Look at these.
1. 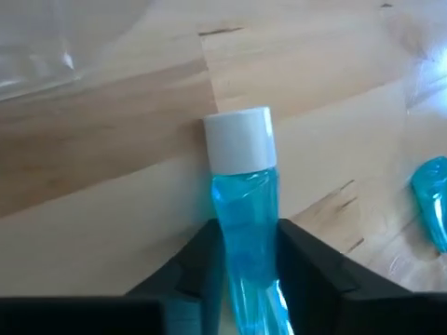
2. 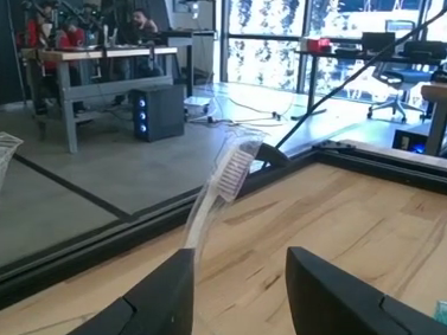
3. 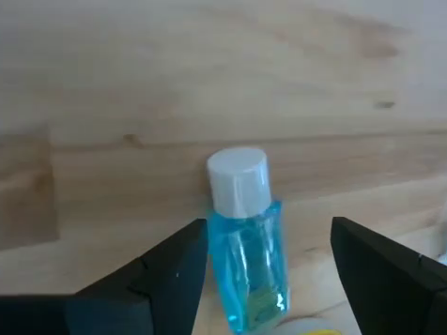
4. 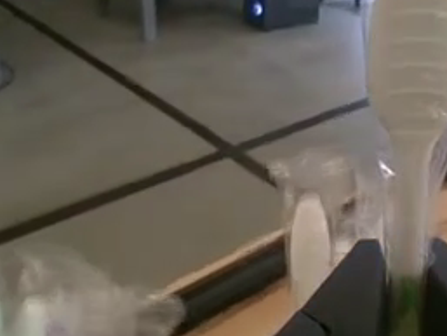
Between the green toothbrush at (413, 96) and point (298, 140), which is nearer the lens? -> The green toothbrush at (413, 96)
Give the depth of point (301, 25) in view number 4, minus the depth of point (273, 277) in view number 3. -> 369.6 centimeters
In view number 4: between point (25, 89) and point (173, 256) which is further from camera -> Point (25, 89)
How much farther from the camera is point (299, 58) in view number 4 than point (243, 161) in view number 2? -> 311.0 centimeters
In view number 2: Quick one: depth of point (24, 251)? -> 198.0 centimeters
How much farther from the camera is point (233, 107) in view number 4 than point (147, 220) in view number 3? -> 267.4 centimeters
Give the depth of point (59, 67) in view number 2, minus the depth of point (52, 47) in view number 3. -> 317.5 centimeters
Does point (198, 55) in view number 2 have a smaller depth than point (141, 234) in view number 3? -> No
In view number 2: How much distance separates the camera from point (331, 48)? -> 423.3 centimeters
